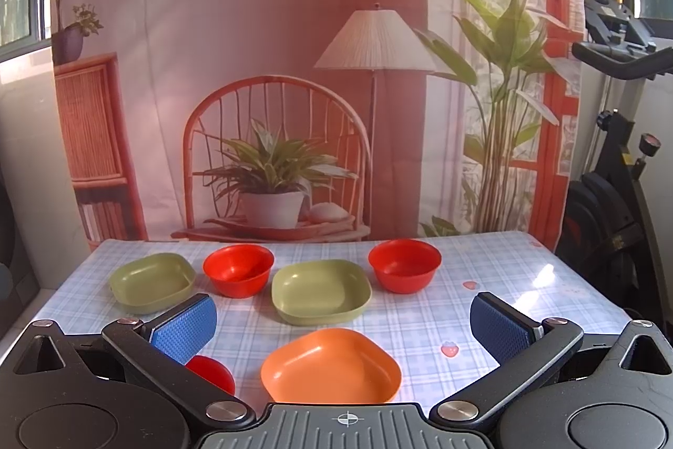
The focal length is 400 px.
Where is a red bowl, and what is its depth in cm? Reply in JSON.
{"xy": [403, 264], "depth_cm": 67.4}
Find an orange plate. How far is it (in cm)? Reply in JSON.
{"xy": [333, 364], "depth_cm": 48.1}
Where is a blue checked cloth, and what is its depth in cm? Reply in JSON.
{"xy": [508, 264], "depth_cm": 68.5}
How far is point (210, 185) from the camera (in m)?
0.860
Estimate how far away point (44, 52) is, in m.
1.044
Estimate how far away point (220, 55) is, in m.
0.743
